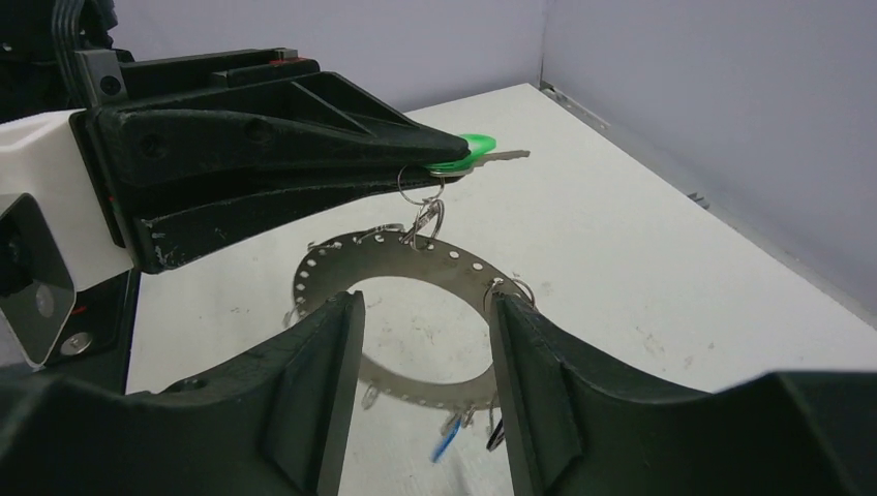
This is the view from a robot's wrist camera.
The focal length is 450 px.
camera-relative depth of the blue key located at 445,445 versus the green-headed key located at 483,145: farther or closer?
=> farther
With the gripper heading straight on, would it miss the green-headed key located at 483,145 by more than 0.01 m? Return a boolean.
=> true
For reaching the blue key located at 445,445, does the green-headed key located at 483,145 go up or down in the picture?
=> down
